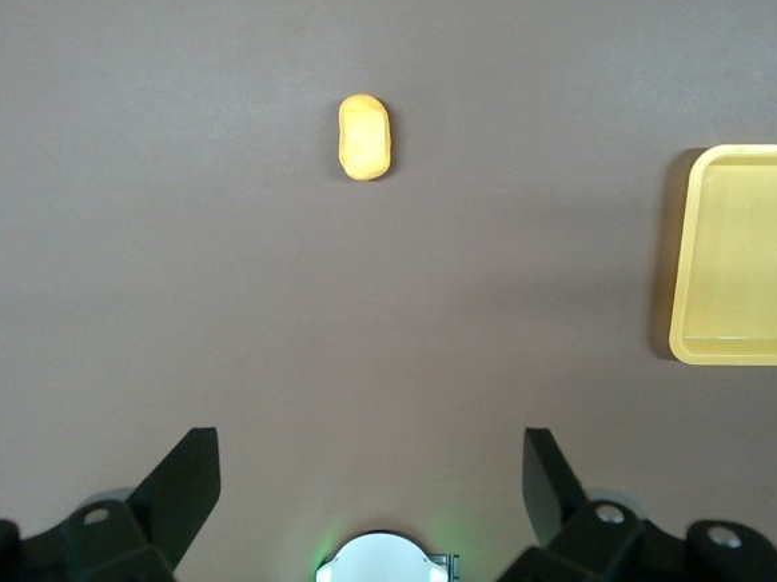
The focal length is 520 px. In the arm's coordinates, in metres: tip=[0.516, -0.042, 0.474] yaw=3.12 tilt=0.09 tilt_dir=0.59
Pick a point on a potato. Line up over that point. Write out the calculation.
Potato: at (365, 138)
Going straight down, the gripper lands at: (424, 265)
Offset right in the image: about -0.057 m
Offset up in the image: about 0.145 m
Image right, in the arm's axes = (cos(yaw), sin(yaw)) = (cos(3.12), sin(3.12)) = (-1.000, 0.022)
Image up, in the arm's axes = (-sin(yaw), cos(yaw)) = (-0.022, -1.000)
Move = offset right * image right + offset up * image up = -0.057 * (-1.000, 0.022) + 0.145 * (-0.022, -1.000) = (0.054, -0.146) m
Goal = tip + move = (0.516, -0.042) + (0.054, -0.146) = (0.570, -0.188) m
Distance to move = sqrt(0.054^2 + (-0.146)^2) = 0.156 m
Lined up to begin with (within 0.02 m)? 0.156 >= 0.02, so no
